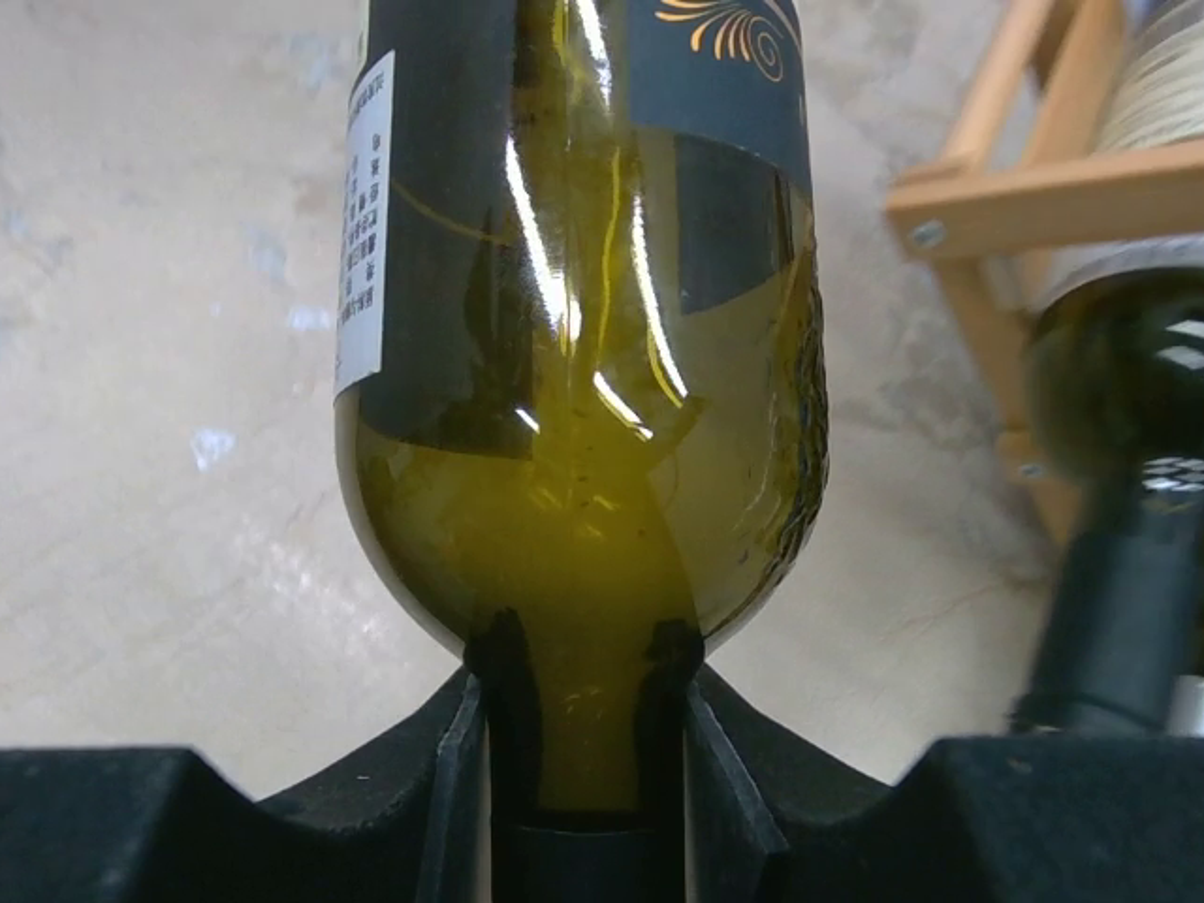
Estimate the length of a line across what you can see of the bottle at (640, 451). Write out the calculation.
Actual span: about 7.0 cm
Edges: (337, 451), (826, 451)
Apparent span = 826 - 337 = 489 px
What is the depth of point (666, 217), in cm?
10.5
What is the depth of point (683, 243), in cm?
10.5
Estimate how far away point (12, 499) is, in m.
0.318
